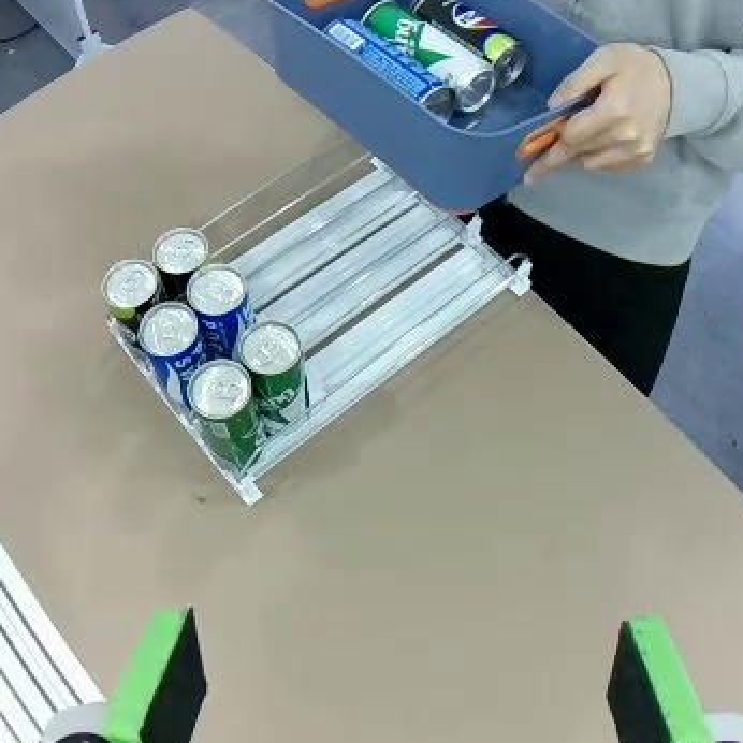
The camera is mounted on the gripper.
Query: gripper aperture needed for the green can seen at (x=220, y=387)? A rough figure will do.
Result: About 5 centimetres
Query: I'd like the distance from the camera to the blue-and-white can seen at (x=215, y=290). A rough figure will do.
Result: About 64 centimetres
